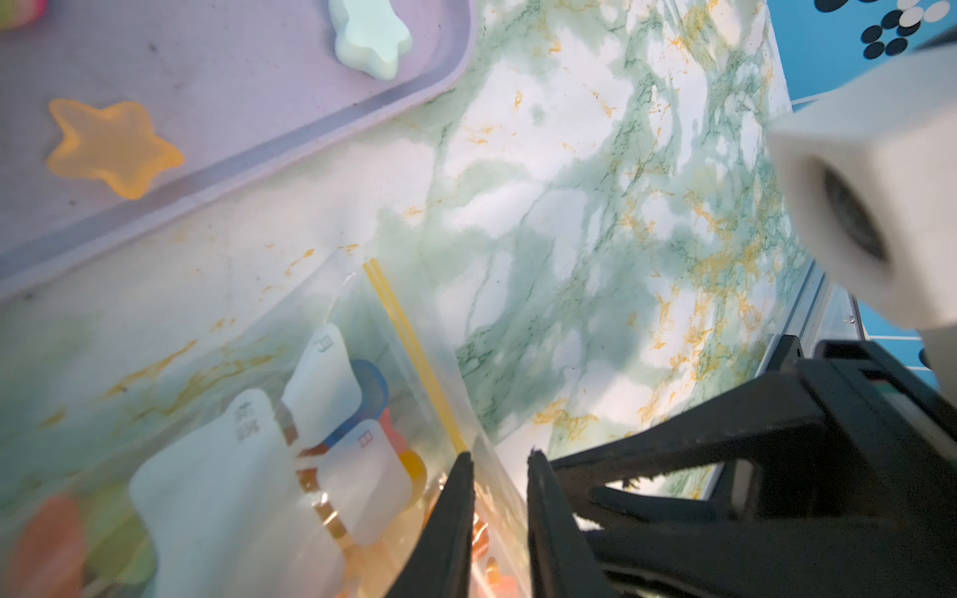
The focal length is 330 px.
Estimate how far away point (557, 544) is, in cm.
6.3
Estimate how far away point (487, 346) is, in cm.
13.7
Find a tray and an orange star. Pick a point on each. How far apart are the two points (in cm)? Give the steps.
Tray: at (247, 92), depth ≈ 9.4 cm
Orange star: at (111, 148), depth ≈ 7.5 cm
Offset in the image plane ≈ 2.8 cm
Depth offset = 9.4 - 7.5 = 1.9 cm
Total distance = sqrt(offset in the image plane^2 + depth offset^2) = sqrt(2.8^2 + 1.9^2) = 3.4 cm
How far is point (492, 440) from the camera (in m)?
0.137
